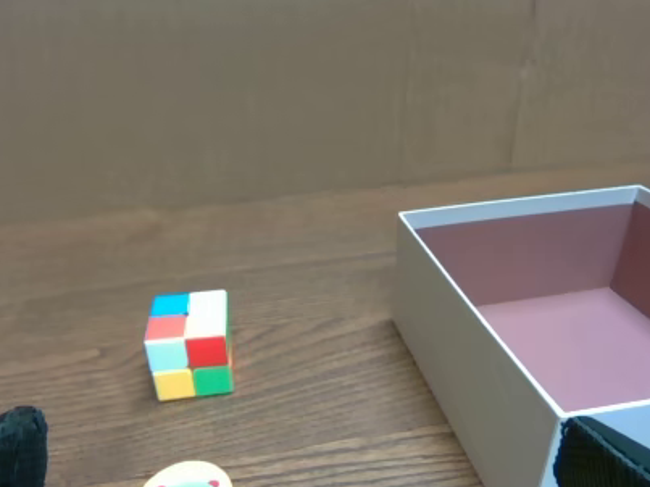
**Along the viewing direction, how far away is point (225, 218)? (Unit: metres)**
0.57 m.

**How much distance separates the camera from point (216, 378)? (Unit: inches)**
13 in.

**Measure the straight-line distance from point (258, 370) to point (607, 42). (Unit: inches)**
22 in.

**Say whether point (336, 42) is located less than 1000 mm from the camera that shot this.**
Yes.

